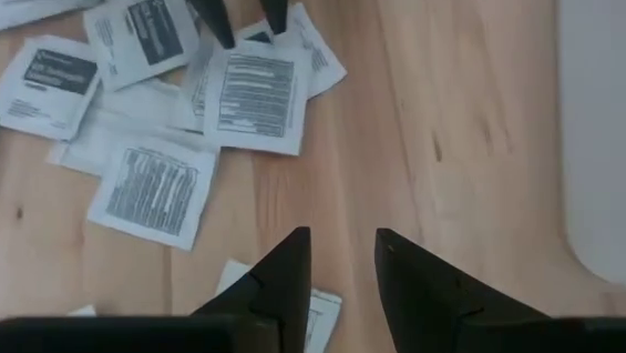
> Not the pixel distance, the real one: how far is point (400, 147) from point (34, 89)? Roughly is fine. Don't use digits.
one hundred ninety-one millimetres
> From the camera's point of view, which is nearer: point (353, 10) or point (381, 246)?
point (381, 246)
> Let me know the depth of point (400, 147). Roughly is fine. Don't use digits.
one hundred seventy-seven millimetres
